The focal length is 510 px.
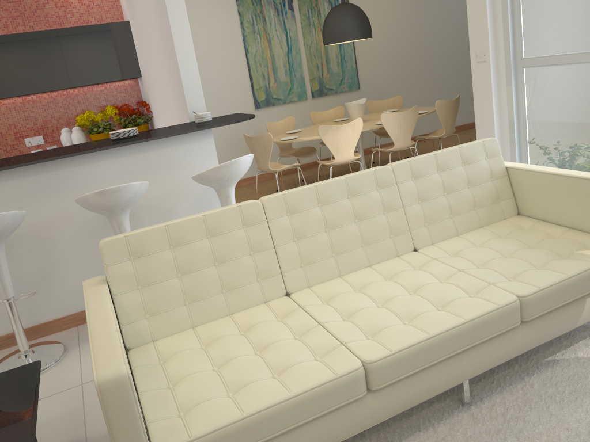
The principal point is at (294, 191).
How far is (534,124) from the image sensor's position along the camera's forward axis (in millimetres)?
4709

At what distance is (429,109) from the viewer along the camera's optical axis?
650 centimetres

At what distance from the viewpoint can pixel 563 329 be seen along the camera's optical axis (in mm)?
2328

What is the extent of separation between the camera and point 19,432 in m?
1.85

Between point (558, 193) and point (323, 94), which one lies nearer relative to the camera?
point (558, 193)

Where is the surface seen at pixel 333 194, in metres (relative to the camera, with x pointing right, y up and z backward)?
(0.20, -0.02, -2.69)

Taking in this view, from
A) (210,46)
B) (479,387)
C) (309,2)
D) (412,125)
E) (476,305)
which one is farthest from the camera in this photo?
(309,2)

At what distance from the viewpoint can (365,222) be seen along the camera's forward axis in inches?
108

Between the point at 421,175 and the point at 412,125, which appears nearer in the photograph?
the point at 421,175

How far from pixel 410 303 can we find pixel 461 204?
936 mm

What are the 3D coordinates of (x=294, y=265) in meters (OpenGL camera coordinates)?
(0.00, -0.38, -2.57)

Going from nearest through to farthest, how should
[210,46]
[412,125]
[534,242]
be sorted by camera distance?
[534,242] < [412,125] < [210,46]

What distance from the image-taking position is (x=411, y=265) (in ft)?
8.77

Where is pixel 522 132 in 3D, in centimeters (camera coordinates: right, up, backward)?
(216, 56, -483)

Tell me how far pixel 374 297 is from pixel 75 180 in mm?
2240

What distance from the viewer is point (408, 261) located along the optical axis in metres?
2.71

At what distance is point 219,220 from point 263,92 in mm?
4964

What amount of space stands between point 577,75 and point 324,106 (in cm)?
392

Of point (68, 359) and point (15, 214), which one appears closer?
point (15, 214)

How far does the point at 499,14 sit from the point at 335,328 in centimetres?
376

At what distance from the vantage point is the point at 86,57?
5888mm

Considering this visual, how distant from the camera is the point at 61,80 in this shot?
229 inches

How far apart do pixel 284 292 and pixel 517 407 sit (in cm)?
113
